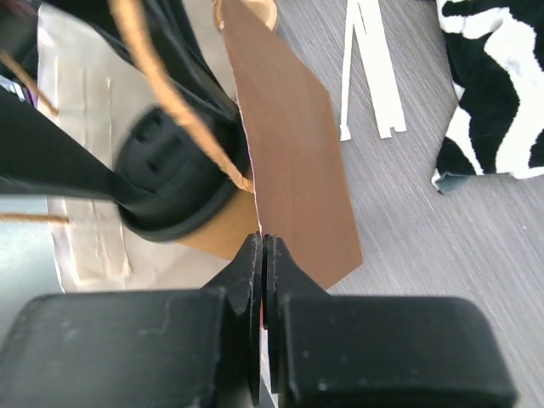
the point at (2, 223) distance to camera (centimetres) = 45.8
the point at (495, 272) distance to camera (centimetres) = 40.2
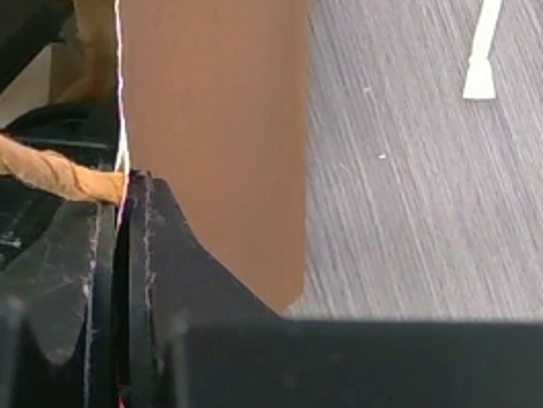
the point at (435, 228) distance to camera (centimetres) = 40.7
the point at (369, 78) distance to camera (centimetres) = 41.4
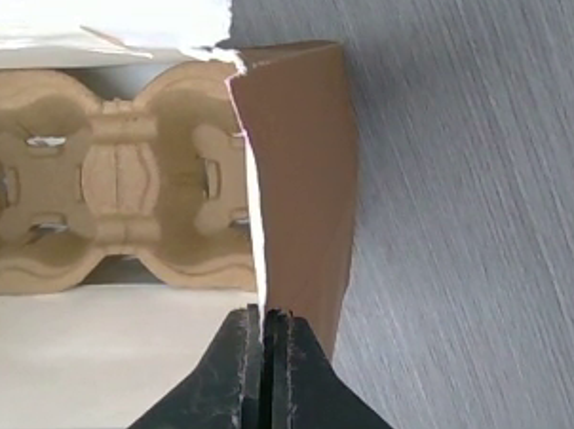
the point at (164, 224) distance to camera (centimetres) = 33.5
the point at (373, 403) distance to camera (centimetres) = 40.9
